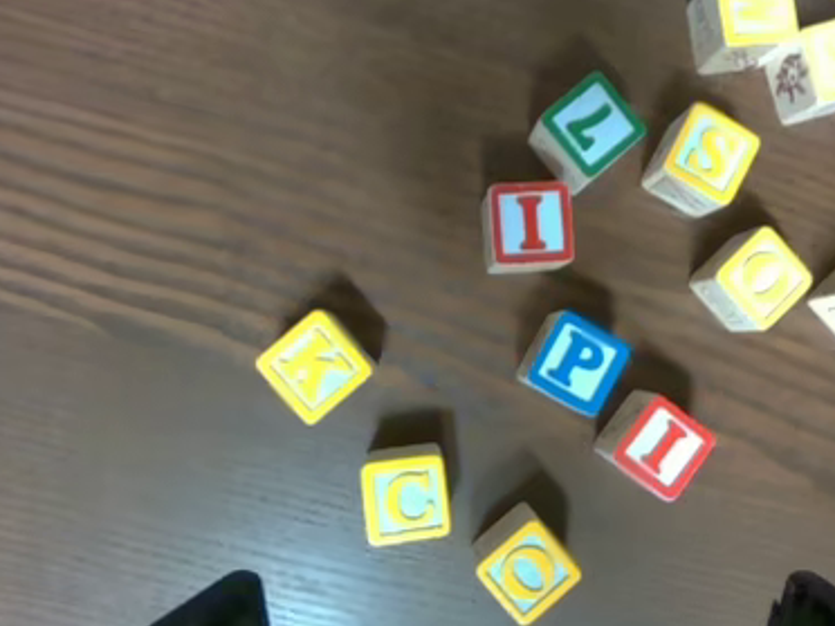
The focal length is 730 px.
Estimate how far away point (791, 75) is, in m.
0.291
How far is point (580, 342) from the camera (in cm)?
26.9
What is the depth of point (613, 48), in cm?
30.0
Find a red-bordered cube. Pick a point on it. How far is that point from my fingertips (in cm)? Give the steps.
Where the fingertips would meet: pixel (507, 615), depth ≈ 9.5 cm
Red-bordered cube: pixel (652, 443), depth ≈ 27.3 cm
Ahead = object depth - fingertip depth = 27.3 - 9.5 = 17.8 cm
Right of the fingertips ≈ 5.2 cm
Down from the fingertips ≈ -0.2 cm
Straight-line distance = sqrt(ahead^2 + right^2 + down^2) = sqrt(17.8^2 + 5.2^2 + (-0.2)^2) = 18.5 cm
